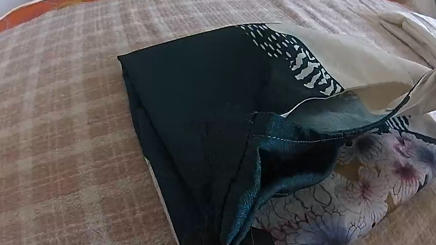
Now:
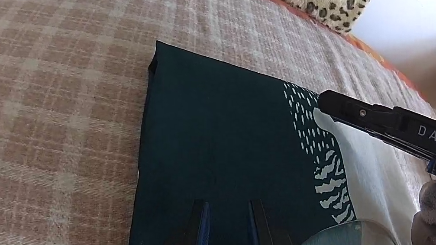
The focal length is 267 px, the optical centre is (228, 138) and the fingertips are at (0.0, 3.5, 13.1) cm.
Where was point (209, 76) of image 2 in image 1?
[174, 54]
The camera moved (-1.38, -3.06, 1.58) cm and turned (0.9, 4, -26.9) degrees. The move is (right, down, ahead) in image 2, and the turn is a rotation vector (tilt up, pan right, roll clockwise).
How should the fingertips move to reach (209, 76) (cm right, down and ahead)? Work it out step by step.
Same point in image 1: (174, 54)
Lens distortion: too large to triangulate
Depth ≈ 17.5 cm
Right of the camera = (x - centre x) × depth / focal length = (209 - 228) × 17.5 / 267 = -1.2 cm
Down from the camera = (y - centre y) × depth / focal length = (76 - 138) × 17.5 / 267 = -4.1 cm
From the fingertips = (right, down, depth) - fingertips = (-1.2, -4.1, 17.5) - (0.0, 3.5, 13.1) = (-1.2, -7.6, 4.4) cm
Is that point where the fingertips would close? no
